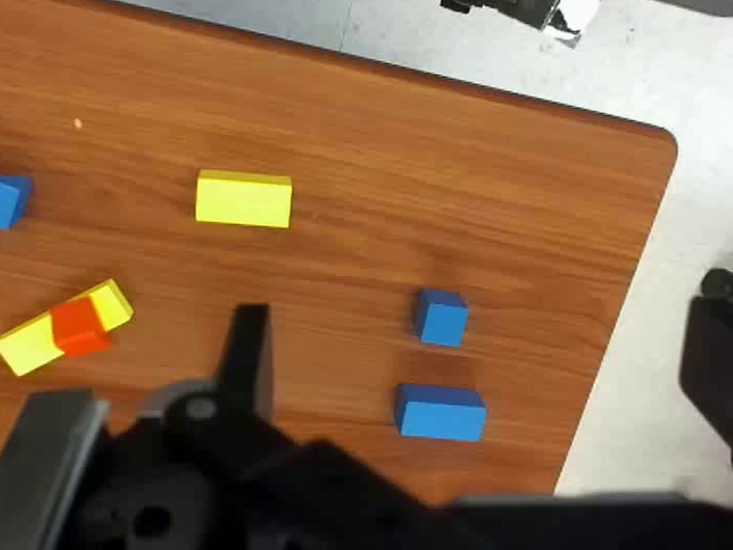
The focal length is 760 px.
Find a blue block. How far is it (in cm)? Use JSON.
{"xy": [441, 414], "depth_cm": 53.9}
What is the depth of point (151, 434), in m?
0.11
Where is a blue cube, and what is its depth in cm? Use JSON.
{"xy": [441, 318], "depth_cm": 51.6}
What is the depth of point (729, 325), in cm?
14.3
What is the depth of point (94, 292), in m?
0.51
